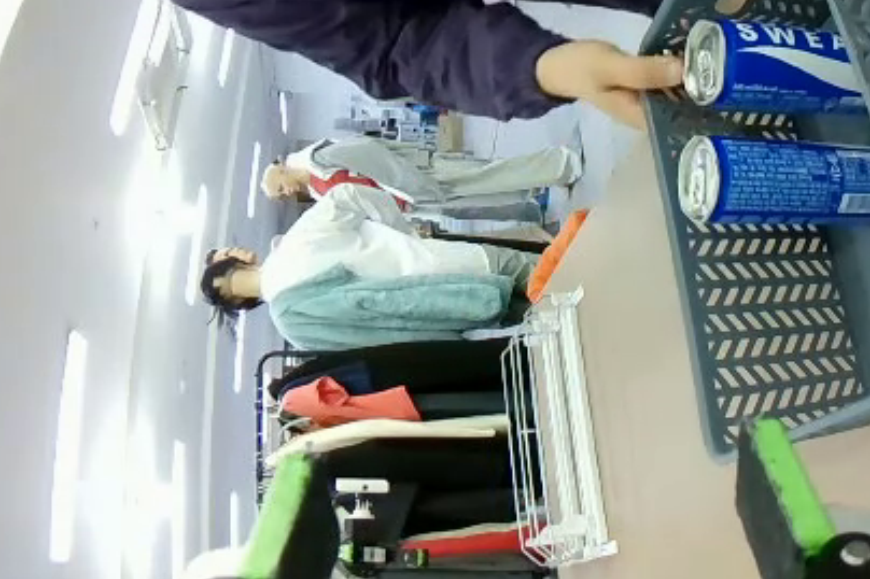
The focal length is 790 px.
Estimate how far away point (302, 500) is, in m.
0.12
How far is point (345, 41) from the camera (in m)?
0.75
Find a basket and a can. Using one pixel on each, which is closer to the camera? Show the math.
Basket: at (825, 330), depth ≈ 53.4 cm
Can: at (731, 179), depth ≈ 48.2 cm
Comparison: 48.2 < 53.4
Closer: can
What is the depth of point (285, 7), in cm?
70.8
